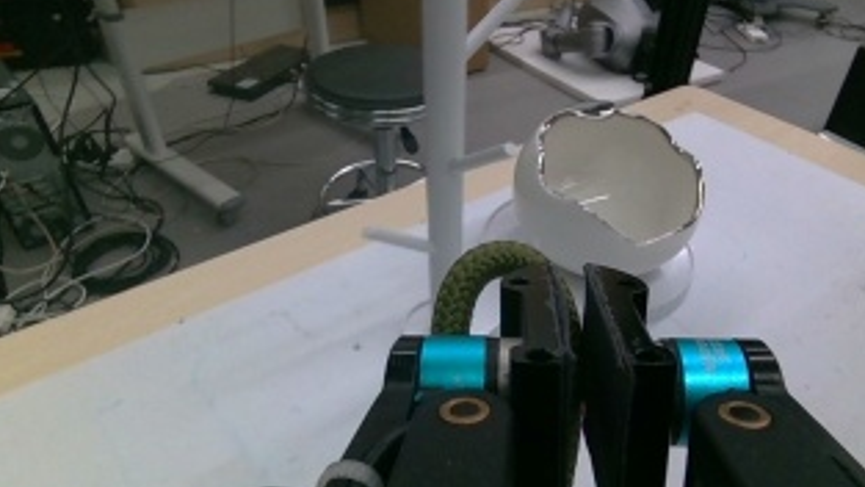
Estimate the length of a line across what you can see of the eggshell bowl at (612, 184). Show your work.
Real size ≈ 13.6 cm
Edge pixels: (514, 184), (702, 193)
Size in pixels = √((702 - 514)² + (193 - 184)²) = 188 px
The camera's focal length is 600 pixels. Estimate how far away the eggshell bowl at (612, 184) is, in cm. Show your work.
Distance = focal length × real size / size in pixels = 600 × 13.6 / 188 = 43.4 cm
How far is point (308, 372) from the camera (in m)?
0.375
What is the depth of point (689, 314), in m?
0.441
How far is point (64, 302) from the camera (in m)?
1.284
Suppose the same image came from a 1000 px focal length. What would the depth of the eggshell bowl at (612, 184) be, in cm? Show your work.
Distance = focal length × real size / size in pixels = 1000 × 13.6 / 188 = 72.3 cm
